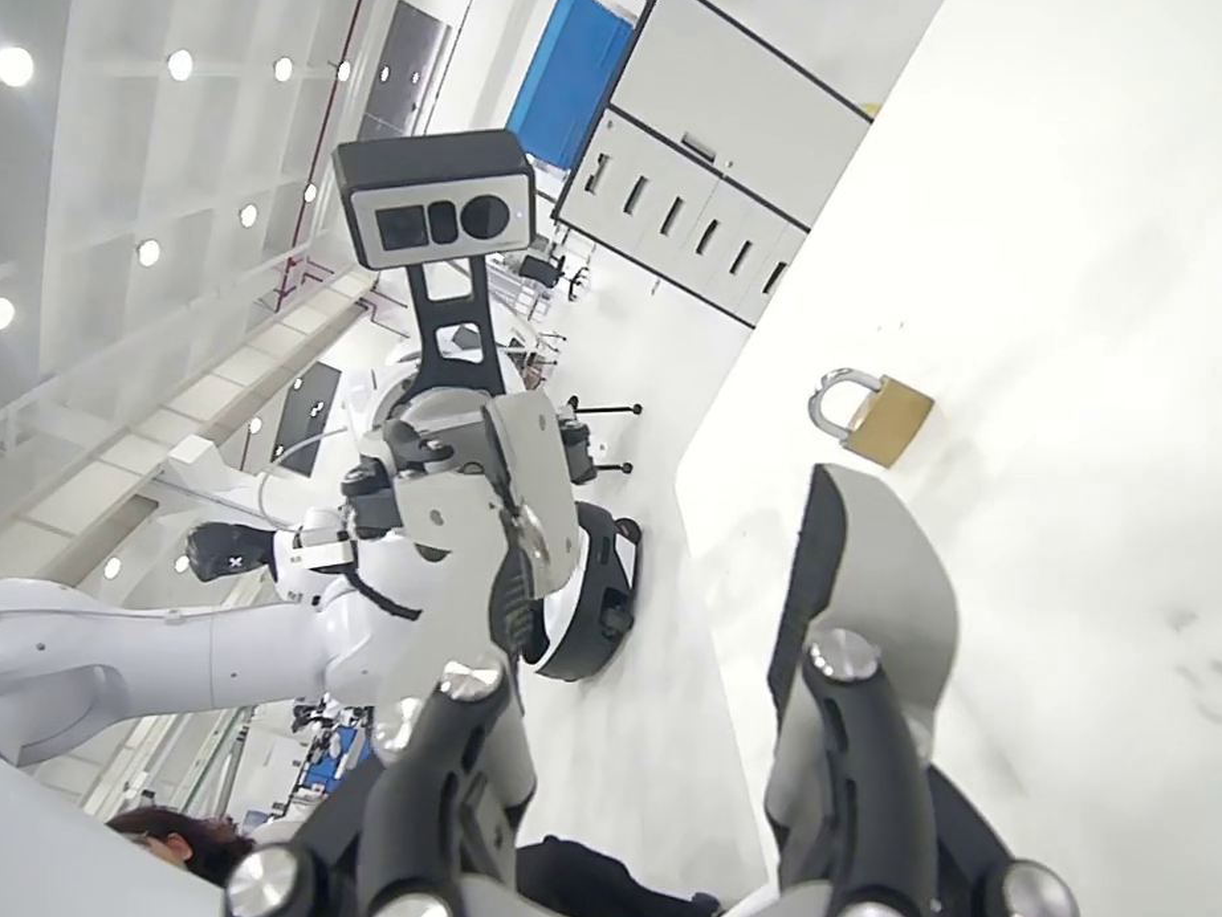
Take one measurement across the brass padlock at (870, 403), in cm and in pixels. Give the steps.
Real span ≈ 4.1 cm
Endpoints: (848, 449), (884, 375)
Apparent span = √((884 - 848)² + (449 - 375)²) = 82 px
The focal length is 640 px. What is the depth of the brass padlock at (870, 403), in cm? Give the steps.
Depth = focal length × real span / apparent span = 640 × 4.1 / 82 = 32.0 cm
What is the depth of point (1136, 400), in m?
0.22
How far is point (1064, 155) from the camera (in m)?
0.30
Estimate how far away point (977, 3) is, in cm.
41.8
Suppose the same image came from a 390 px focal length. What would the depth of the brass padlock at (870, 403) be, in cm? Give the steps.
Depth = focal length × real span / apparent span = 390 × 4.1 / 82 = 19.5 cm
